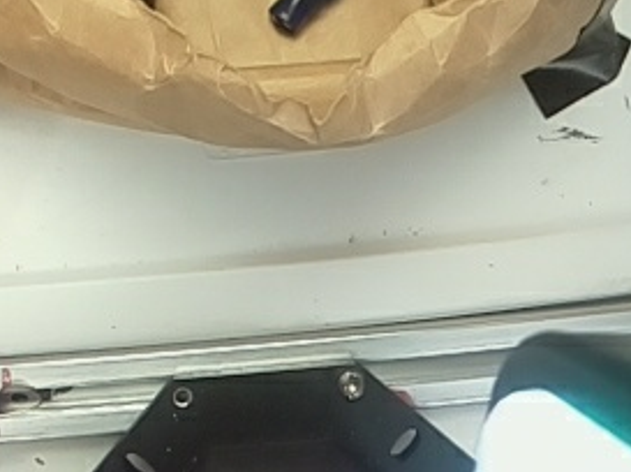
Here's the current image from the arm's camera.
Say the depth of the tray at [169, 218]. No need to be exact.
Approximately 11 in.
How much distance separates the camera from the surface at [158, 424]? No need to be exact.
Estimated at 11 in.
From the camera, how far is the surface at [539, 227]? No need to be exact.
About 12 in.
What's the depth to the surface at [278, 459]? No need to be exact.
Maybe 10 in.
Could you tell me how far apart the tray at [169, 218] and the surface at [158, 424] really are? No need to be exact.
I get 3 in.
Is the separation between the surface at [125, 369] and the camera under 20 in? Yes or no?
yes
